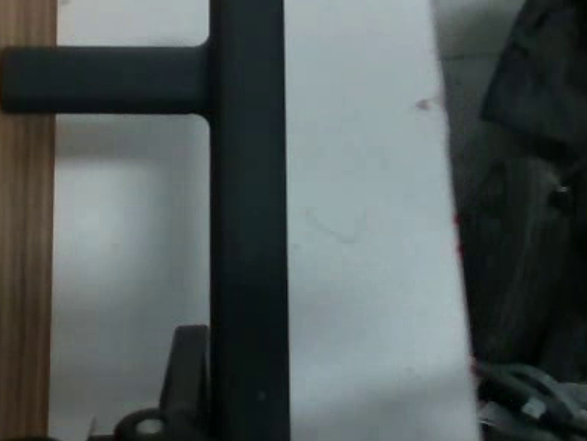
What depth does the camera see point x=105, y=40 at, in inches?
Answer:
Roughly 9.7 in
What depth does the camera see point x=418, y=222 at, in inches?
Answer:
Roughly 9.4 in
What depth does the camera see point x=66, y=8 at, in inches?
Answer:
Roughly 9.7 in
